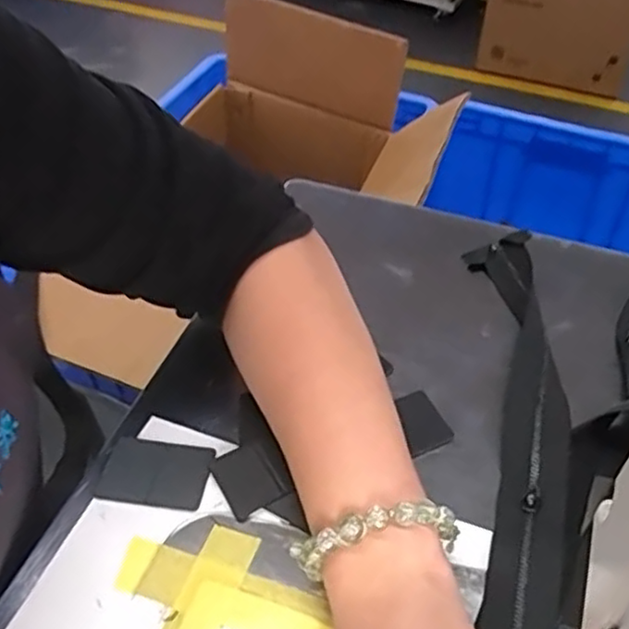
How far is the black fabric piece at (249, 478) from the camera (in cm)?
33.2
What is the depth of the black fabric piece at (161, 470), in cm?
33.4
